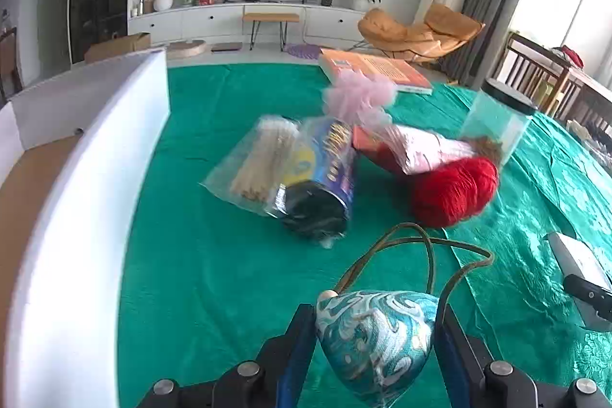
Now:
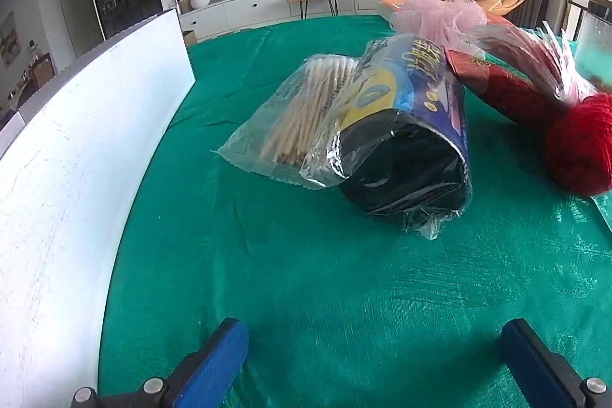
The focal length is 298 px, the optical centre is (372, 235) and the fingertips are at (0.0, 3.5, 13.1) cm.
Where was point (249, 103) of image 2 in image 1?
[217, 145]
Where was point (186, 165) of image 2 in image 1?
[174, 188]
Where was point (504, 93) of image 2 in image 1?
[387, 161]
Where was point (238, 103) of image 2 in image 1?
[208, 144]
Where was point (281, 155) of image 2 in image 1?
[243, 191]
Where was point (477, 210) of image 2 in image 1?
[358, 233]
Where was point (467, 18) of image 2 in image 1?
[379, 96]
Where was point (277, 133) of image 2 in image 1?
[240, 176]
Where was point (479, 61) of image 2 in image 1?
[374, 137]
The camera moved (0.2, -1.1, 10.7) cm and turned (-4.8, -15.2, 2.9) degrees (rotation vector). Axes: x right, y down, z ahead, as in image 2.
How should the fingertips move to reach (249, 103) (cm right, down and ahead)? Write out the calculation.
Match in image 1: (217, 145)
Lens distortion: too large to triangulate
Estimated depth: about 21.8 cm
Right of the camera: about -10.4 cm
Down from the camera: about -11.2 cm
From the fingertips = (right, down, depth) - fingertips = (-10.4, -11.2, 21.8) - (0.0, 3.5, 13.1) = (-10.4, -14.7, 8.7) cm
Is that point where the fingertips would close? no
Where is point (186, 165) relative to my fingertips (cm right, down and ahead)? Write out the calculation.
Match in image 1: (174, 188)
Lens distortion: too large to triangulate
Estimated depth: about 17.3 cm
Right of the camera: about -12.9 cm
Down from the camera: about -4.9 cm
From the fingertips = (right, down, depth) - fingertips = (-12.9, -4.9, 17.3) - (0.0, 3.5, 13.1) = (-12.9, -8.4, 4.2) cm
Is that point where the fingertips would close? no
